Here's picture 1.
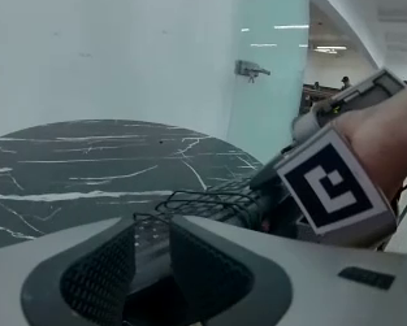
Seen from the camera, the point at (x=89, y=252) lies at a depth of 0.070 meters.
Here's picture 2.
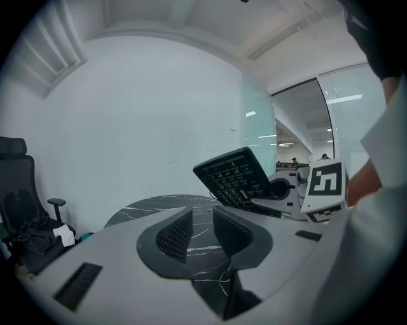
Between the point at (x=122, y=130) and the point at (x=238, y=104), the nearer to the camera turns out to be the point at (x=122, y=130).
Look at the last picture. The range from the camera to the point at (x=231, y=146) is 1.040 meters.
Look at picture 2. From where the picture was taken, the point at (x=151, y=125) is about 0.708 meters away.
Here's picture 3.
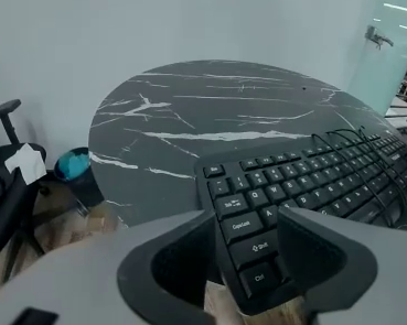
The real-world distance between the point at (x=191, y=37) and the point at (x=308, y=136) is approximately 0.604 meters.
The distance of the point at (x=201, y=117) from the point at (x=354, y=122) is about 0.375 meters.
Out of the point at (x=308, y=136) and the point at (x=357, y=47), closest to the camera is the point at (x=308, y=136).
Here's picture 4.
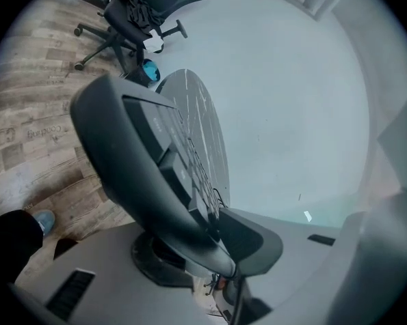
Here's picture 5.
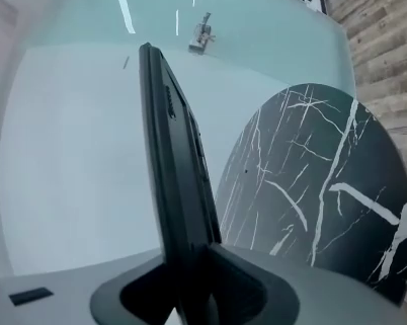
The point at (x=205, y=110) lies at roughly 0.788 meters from the camera.
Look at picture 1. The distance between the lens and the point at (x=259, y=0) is 1.007 meters.
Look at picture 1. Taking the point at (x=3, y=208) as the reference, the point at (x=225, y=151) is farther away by 0.439 meters.
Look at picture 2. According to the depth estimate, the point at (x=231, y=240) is 0.075 meters from the camera.
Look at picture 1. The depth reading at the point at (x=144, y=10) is 0.667 meters.
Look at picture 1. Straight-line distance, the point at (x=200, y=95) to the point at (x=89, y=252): 1.024 meters.
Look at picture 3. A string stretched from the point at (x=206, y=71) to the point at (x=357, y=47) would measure 0.931 meters.
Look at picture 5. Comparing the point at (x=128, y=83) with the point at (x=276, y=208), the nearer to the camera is the point at (x=276, y=208).
